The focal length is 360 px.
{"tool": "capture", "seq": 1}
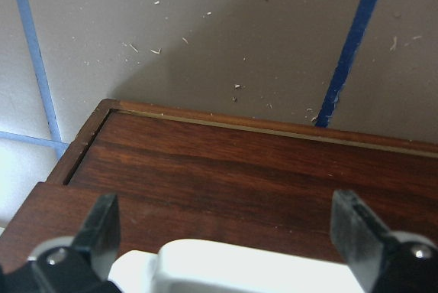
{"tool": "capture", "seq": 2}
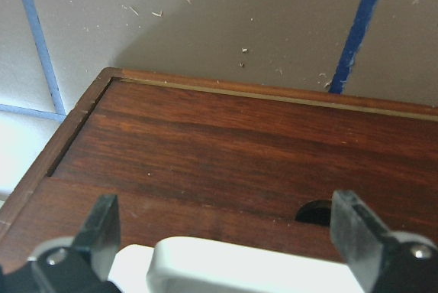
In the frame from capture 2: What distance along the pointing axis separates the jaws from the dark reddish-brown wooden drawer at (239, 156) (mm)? 65 mm
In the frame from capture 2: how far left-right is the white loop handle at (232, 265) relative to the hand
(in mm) right: 4 mm
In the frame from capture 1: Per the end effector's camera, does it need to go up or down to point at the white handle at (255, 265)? down
